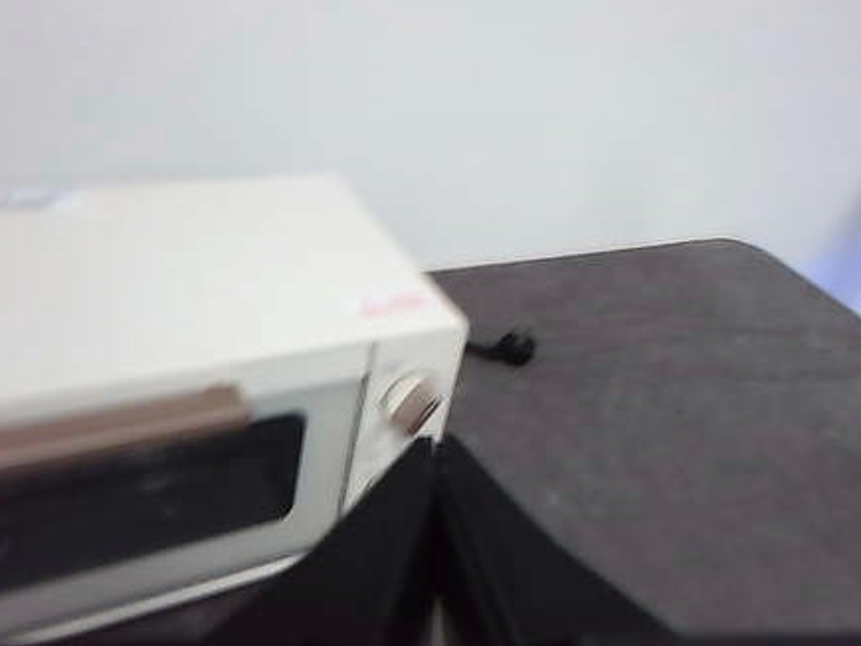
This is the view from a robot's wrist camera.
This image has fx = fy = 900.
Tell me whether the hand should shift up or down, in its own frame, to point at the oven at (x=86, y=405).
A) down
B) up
A)

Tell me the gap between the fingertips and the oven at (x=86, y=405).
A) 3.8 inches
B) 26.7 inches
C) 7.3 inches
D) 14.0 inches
D)

